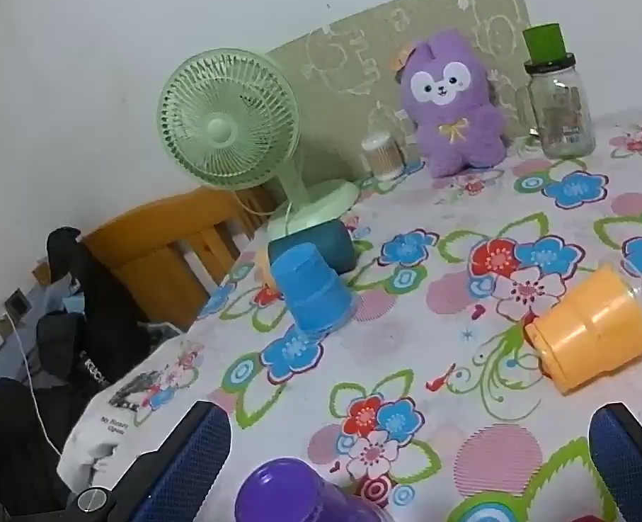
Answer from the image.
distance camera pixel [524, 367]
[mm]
289mm from the camera.
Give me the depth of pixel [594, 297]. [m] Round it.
It's 0.23m away.
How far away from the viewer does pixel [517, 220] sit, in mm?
Pixel [517, 220] sits about 455mm away.
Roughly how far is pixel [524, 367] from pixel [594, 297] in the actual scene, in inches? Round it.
Around 3in, point to point.
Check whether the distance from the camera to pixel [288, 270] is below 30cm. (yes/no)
no
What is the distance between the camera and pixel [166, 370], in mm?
That's 546mm.
